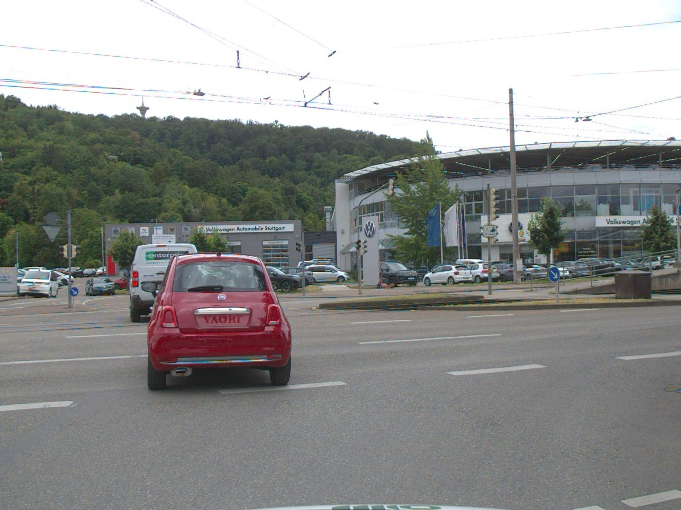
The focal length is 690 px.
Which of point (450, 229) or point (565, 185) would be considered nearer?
point (450, 229)

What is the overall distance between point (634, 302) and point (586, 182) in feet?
180

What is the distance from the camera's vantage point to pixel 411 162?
70.3 m

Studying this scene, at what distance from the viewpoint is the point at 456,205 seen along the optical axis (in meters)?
66.2

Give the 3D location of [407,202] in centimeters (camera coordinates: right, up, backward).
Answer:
(673, 498, -6903)

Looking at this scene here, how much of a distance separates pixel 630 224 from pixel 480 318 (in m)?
60.4

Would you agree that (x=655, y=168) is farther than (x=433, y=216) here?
Yes

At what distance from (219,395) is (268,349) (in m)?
0.77

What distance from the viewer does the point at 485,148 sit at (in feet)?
241

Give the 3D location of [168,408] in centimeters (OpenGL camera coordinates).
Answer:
(-174, -148, -696)

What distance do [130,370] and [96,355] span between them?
1.91m

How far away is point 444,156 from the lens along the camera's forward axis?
74.9m

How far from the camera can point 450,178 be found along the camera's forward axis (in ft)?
253

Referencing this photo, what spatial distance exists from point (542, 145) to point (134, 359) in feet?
214

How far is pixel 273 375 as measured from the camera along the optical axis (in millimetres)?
7546

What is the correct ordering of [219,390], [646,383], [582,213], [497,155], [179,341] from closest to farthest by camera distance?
1. [179,341]
2. [219,390]
3. [646,383]
4. [582,213]
5. [497,155]

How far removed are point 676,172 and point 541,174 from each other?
46.7 feet

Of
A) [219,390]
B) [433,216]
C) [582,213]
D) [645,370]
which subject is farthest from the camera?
[582,213]

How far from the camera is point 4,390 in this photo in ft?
26.5

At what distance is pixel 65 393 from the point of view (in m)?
7.68

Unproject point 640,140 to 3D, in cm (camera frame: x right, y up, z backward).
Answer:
(3115, 1137, -7084)

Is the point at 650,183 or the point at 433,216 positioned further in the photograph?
the point at 650,183

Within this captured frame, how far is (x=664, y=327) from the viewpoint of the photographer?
45.8ft
